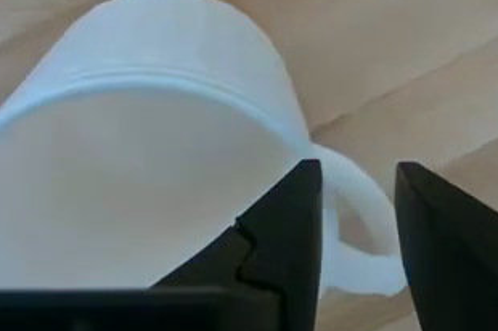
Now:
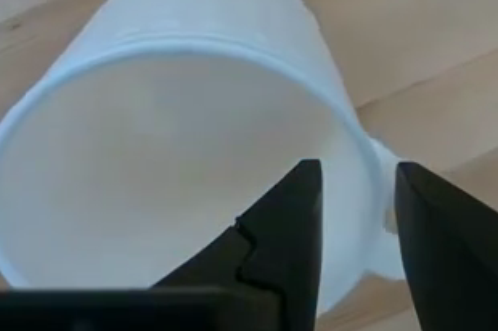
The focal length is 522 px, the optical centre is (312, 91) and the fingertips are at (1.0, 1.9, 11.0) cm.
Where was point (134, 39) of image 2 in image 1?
[88, 73]
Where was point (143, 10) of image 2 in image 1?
[99, 43]
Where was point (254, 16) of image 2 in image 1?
[207, 44]
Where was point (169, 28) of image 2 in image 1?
[124, 60]
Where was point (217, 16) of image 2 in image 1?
[170, 46]
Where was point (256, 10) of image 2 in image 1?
[209, 38]
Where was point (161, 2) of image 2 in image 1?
[116, 34]
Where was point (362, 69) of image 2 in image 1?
[325, 86]
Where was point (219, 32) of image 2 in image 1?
[172, 62]
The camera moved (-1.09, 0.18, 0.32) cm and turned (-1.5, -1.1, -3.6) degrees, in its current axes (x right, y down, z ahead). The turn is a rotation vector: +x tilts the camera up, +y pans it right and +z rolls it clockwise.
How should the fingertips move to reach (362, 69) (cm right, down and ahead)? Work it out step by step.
Same point in image 1: (325, 86)
Lens distortion: small
Without the rotation = (325, 86) rotated by (1.5, 1.1, 3.6) degrees = (336, 73)
Disparity in x = 336 - 362 = -26 px
Pixels from centre = 336 - 312 = 24 px
Depth = (focal length * move right - pixels from centre * move ahead) / disparity = (522 * (-1.09) - 24 * 0.32) / (-26) = (-568.98 - 7.68) / (-26) = -576.66 / (-26) = 22.2 cm
Right of the camera = (x - centre x) * depth / focal length = (362 - 312) * 22.2 / 522 = 2.1 cm
Down from the camera = (y - centre y) * depth / focal length = (69 - 91) * 22.2 / 522 = -0.9 cm
Offset = (right, down, depth) - fingertips = (2.1, -0.9, 22.2) - (1.0, 1.9, 11.0) = (1.1, -2.8, 11.2) cm
Would the fingertips close on that exact spot? no
